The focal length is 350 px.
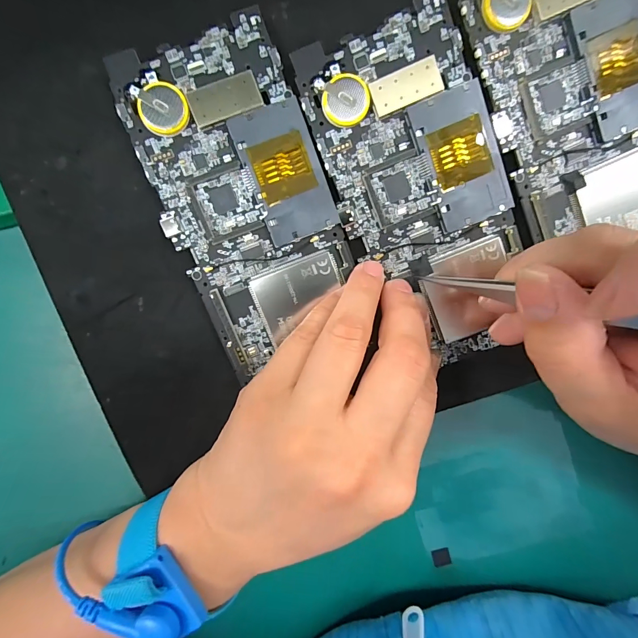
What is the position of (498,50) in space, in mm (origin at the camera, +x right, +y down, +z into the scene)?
(78, -117, 148)

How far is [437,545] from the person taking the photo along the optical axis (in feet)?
0.681

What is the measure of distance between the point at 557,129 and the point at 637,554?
24.3 cm

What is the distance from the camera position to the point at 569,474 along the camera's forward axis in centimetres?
20.3

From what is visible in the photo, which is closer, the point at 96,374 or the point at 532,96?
the point at 532,96

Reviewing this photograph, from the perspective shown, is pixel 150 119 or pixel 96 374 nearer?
pixel 150 119

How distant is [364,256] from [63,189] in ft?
0.455

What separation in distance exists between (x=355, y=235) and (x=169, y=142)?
91 millimetres

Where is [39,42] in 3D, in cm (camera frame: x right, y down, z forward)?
(-12.4, -12.3, 15.8)

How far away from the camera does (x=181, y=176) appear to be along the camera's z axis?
0.156 m

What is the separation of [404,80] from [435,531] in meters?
0.237

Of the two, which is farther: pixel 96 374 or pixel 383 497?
pixel 96 374

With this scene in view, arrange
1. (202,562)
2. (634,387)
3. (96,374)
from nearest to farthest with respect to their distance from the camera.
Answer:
(634,387) < (202,562) < (96,374)

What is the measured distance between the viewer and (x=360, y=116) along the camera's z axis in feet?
0.499

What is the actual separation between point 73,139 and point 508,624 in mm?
313

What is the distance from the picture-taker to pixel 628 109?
152 mm

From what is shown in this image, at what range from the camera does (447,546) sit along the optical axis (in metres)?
0.207

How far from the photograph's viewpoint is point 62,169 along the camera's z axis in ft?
0.520

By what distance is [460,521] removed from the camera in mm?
210

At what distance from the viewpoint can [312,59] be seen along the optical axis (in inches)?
5.86

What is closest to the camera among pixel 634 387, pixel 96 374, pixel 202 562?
pixel 634 387

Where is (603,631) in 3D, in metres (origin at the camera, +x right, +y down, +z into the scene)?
(0.137, 0.149, 0.168)

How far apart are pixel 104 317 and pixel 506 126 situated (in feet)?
0.672
